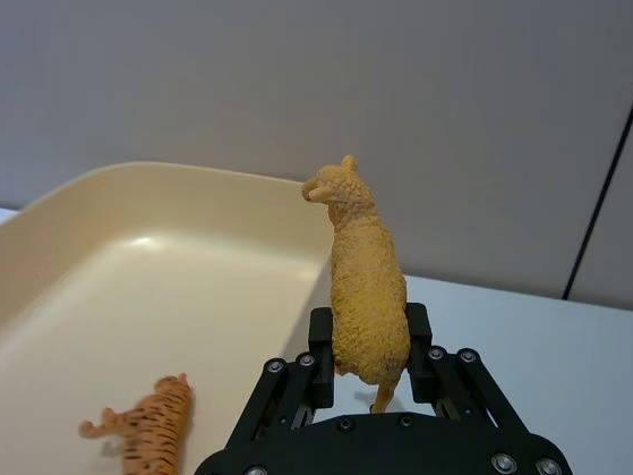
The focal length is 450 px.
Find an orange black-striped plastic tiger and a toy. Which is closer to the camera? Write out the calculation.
Orange black-striped plastic tiger: at (151, 427), depth ~ 25.0 cm
Toy: at (370, 339), depth ~ 15.1 cm
Compare the depths: 15.1 < 25.0
Closer: toy
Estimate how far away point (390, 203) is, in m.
0.37
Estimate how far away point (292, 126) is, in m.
0.34
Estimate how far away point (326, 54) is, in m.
0.30
